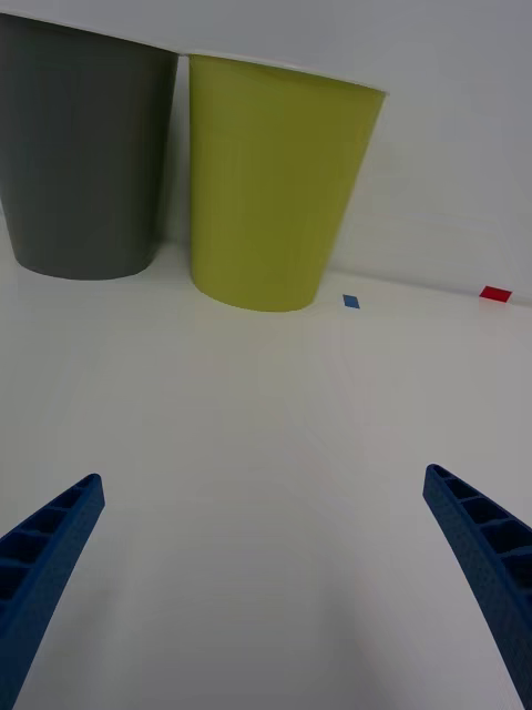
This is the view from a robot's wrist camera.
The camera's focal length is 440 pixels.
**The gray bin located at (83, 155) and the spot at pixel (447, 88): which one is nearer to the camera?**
gray bin located at (83, 155)

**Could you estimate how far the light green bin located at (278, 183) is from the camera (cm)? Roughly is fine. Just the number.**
41

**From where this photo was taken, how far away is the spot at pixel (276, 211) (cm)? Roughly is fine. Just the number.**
43

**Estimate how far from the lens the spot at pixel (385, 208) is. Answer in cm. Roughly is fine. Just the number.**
60

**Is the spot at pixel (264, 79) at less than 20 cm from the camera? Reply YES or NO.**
NO

